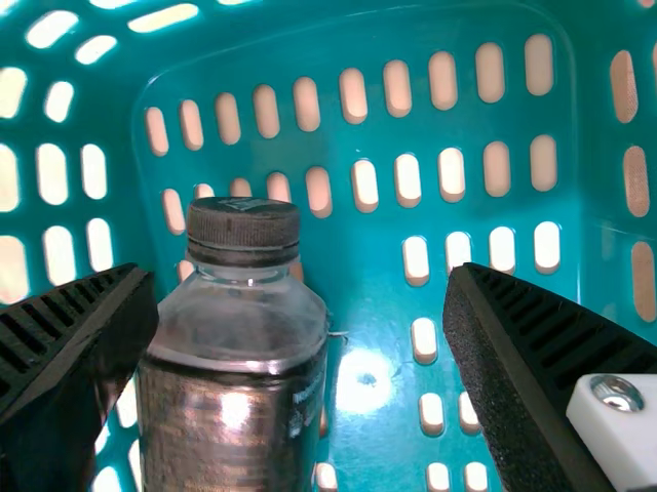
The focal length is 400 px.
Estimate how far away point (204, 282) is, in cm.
13.7
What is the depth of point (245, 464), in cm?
13.0
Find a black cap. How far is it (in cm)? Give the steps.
Pixel: (252, 233)
Edges: (187, 231), (297, 233)
Apparent size = sqrt((297 - 187)**2 + (233 - 231)**2) = 110 px
Real size ~ 3.7 cm
Distance = focal length * real size / apparent size = 400 * 3.7 / 110 = 13.5 cm
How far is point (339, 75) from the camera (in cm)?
16.6
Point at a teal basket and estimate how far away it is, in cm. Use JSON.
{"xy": [436, 133], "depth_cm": 16.4}
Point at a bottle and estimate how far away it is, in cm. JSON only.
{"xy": [231, 373], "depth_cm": 12.5}
